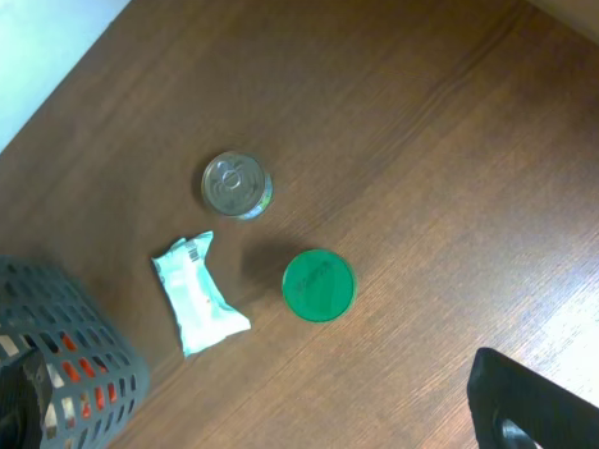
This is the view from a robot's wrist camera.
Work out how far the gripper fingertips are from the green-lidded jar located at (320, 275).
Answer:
About 11.2 inches
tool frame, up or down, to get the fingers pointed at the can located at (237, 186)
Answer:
Down
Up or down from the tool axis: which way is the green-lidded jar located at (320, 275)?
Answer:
Down
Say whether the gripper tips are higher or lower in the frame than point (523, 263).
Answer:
Lower
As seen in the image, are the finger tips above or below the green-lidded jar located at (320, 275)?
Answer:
Below
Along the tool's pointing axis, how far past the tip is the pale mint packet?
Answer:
About 11.5 inches
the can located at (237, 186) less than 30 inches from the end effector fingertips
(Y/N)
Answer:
Y
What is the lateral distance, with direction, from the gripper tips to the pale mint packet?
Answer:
Left: 2.3 inches
